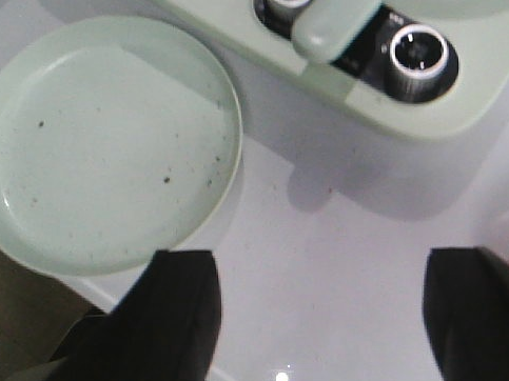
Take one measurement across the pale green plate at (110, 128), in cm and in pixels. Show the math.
Real size ≈ 17.6 cm
Edges: (109, 17), (109, 272)
Size in pixels = 272 − 17 = 255 px
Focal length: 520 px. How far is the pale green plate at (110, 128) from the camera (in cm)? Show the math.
Depth = focal length × real size ÷ size in pixels = 520 × 17.6 ÷ 255 = 35.9 cm
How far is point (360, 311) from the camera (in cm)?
32.9
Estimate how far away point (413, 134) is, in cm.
29.7
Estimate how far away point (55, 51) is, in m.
0.374
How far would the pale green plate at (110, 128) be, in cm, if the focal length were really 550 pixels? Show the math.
Depth = focal length × real size ÷ size in pixels = 550 × 17.6 ÷ 255 = 38.0 cm
